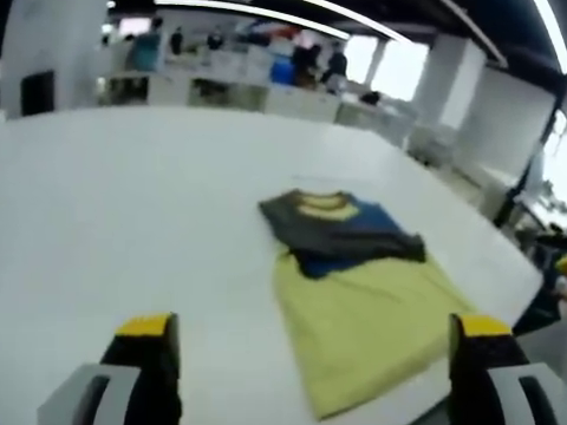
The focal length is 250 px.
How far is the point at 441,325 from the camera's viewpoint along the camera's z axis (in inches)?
12.65

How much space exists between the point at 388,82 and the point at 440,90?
257.1 centimetres

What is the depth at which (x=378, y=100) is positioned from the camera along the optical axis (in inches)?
115.34

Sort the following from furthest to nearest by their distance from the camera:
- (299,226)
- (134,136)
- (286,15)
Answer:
(286,15) > (134,136) > (299,226)

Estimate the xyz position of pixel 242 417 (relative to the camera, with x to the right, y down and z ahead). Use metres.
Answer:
(-0.049, 0.206, 0.189)

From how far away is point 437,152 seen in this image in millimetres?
3086

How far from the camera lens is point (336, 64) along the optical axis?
12.639 feet

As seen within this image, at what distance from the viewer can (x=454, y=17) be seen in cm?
245.3

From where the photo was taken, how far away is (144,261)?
32.3 centimetres

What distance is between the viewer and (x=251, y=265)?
0.370 m

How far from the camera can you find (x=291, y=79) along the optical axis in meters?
2.361

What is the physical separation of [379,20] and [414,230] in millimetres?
6298

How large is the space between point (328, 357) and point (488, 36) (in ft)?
16.501

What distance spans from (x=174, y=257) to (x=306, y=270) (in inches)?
7.85

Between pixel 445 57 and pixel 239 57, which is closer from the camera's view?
pixel 239 57

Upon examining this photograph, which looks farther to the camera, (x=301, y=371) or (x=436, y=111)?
(x=436, y=111)

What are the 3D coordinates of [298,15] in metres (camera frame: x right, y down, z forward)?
(0.235, -5.556, 5.512)

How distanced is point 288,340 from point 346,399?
0.335 ft

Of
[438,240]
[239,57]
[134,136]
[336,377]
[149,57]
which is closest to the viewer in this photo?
[336,377]

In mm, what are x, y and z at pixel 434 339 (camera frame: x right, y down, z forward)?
(223, 197, 296)

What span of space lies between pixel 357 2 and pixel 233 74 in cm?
418.5

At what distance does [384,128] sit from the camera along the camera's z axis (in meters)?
2.328

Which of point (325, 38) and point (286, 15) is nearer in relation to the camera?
point (286, 15)
